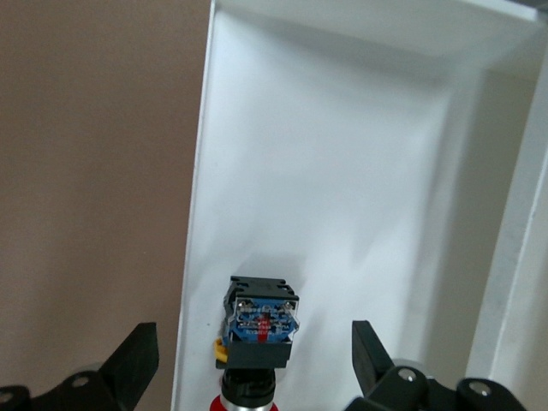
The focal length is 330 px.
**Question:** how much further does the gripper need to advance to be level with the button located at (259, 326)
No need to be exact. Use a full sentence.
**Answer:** To be level with the button located at (259, 326), the gripper must still advance 2 cm.

